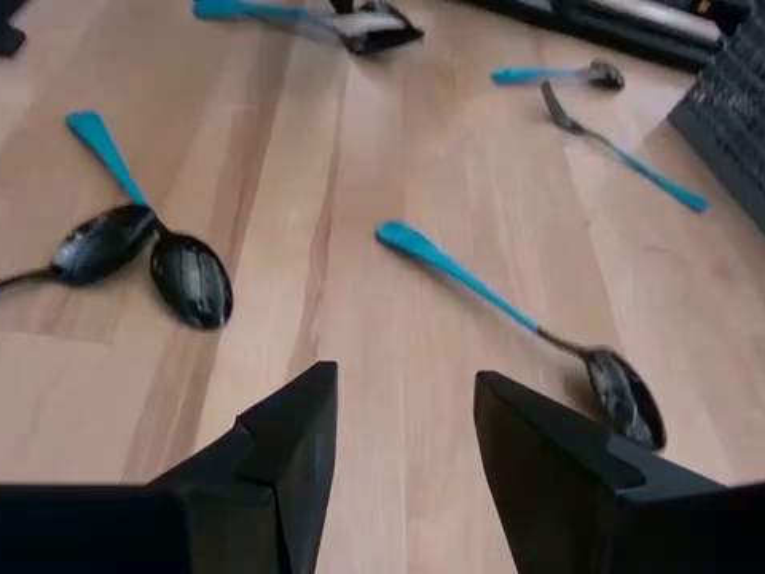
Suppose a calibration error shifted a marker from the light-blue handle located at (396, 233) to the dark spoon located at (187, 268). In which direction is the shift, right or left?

left

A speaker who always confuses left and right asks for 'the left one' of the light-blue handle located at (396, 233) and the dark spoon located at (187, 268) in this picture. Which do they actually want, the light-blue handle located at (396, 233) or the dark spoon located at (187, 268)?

the light-blue handle

